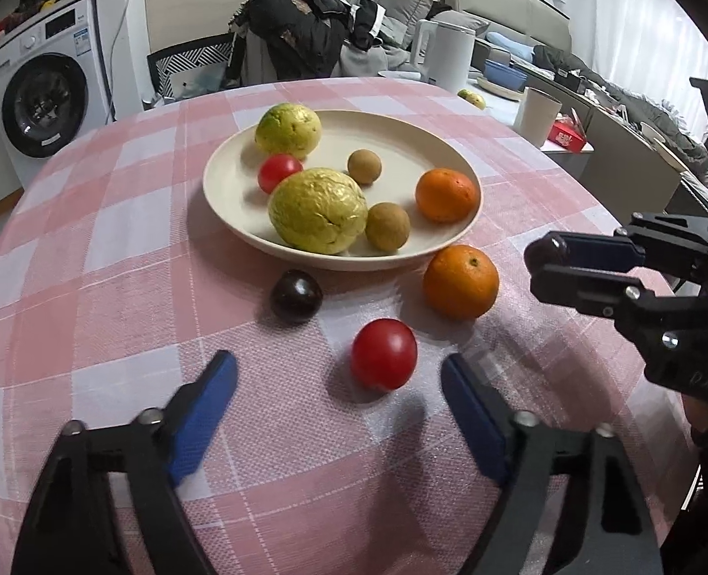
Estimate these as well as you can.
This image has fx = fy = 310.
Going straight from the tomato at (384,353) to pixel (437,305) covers 4.4 cm.
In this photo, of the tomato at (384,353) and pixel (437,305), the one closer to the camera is the tomato at (384,353).
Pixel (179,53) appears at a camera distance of 118.4 cm.
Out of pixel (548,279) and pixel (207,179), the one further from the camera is pixel (207,179).
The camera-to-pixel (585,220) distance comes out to 25.3 cm.
